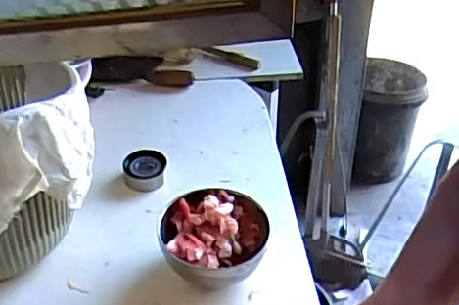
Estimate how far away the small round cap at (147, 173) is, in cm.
86.7
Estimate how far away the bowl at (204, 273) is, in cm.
70.0
